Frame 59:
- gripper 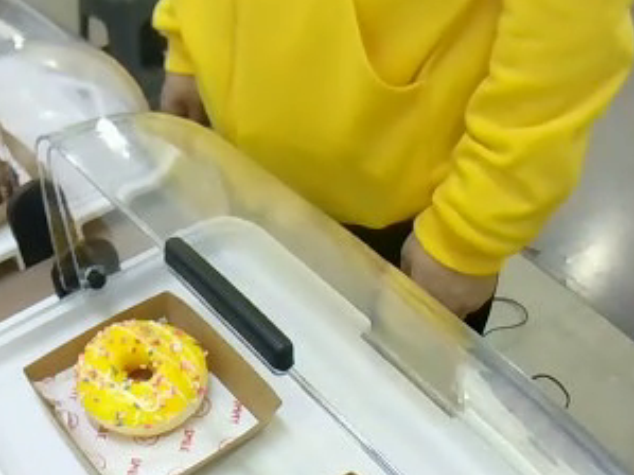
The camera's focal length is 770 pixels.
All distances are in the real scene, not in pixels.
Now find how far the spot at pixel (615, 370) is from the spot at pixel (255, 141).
~1.303 meters

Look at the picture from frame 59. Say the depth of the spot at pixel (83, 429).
~0.501 meters

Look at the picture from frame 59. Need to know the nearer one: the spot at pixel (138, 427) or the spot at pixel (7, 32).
the spot at pixel (138, 427)

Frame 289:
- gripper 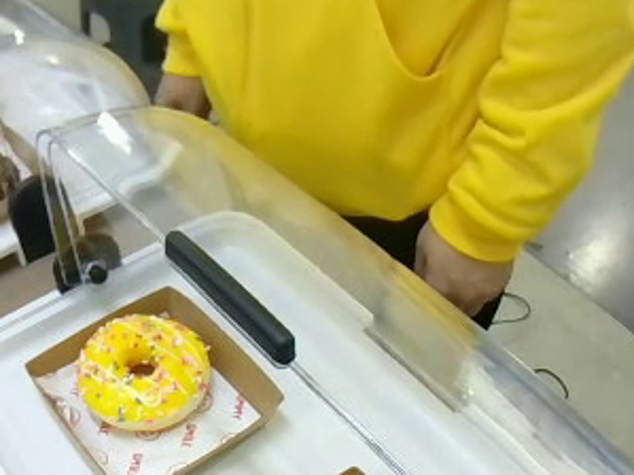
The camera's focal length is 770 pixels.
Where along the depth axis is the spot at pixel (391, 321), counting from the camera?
~0.392 meters

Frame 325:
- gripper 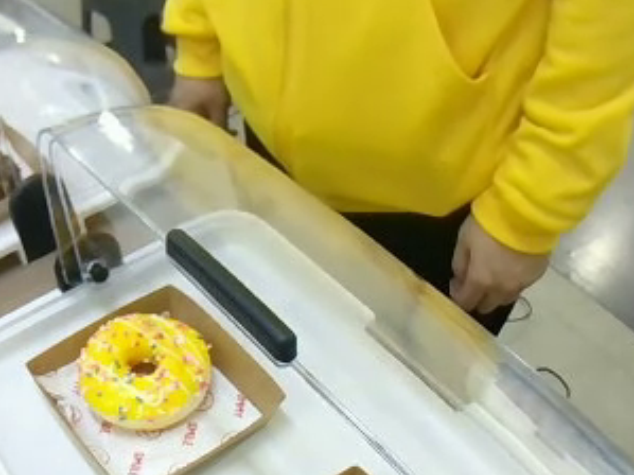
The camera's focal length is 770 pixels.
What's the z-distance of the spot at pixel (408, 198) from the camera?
~0.652 meters

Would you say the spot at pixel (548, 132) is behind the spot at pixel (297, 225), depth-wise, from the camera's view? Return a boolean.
true

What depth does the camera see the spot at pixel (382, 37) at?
~0.543 meters

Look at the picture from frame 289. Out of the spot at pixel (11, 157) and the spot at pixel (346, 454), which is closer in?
the spot at pixel (346, 454)

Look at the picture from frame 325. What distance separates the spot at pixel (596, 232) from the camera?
~2.076 meters

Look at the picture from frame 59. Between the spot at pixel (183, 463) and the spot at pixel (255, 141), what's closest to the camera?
the spot at pixel (183, 463)

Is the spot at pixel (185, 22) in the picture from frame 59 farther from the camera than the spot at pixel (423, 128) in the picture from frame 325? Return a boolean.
true

